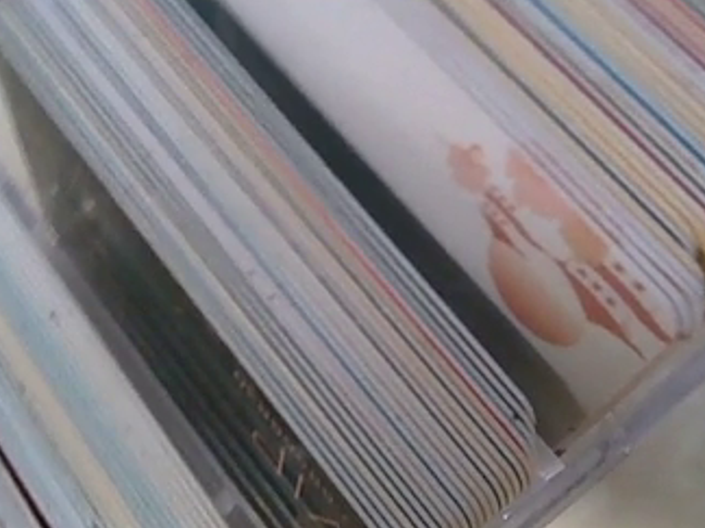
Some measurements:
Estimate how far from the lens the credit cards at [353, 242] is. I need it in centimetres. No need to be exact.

Close to 9 centimetres.

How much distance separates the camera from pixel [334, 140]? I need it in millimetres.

I'd estimate 97 millimetres.

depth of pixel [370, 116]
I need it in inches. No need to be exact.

I'd estimate 4 inches.

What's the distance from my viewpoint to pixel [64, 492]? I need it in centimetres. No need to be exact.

Roughly 10 centimetres from the viewpoint.

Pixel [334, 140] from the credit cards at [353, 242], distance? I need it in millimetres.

12 millimetres or so.

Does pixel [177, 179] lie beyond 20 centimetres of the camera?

Nope.

